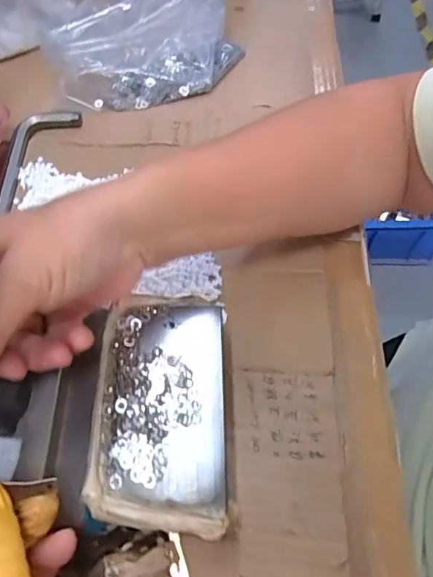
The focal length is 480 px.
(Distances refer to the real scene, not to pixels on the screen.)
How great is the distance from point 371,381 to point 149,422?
0.459ft

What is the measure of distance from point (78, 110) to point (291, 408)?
31.0 centimetres

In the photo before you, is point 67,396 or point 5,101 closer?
point 67,396

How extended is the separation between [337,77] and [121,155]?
0.23 meters

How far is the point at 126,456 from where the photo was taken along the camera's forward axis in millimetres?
255

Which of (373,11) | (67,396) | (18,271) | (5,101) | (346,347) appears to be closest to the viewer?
(18,271)

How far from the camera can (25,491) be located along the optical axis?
19.6 cm

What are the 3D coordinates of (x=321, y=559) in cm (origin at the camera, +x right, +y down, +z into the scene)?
(5.0, 13.3, 26.7)

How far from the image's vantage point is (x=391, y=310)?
3.800 feet

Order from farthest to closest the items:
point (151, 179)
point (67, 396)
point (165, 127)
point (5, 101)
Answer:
point (5, 101) → point (165, 127) → point (67, 396) → point (151, 179)

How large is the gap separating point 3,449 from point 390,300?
1.03 meters

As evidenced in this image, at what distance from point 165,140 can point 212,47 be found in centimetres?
10.7

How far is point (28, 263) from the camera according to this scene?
20.7 centimetres

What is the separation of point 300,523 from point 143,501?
0.09m

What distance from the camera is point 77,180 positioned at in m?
0.38

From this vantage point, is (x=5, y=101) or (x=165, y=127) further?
(x=5, y=101)

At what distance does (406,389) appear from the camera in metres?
0.41

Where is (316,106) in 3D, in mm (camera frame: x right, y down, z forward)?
(60, -112, 291)

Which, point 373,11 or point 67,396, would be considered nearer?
point 67,396

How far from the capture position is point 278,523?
10.86 inches

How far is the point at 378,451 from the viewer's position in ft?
0.98

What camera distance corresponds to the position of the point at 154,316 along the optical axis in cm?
29.0

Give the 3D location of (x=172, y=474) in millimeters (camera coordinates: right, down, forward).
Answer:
(-23, 91, 251)
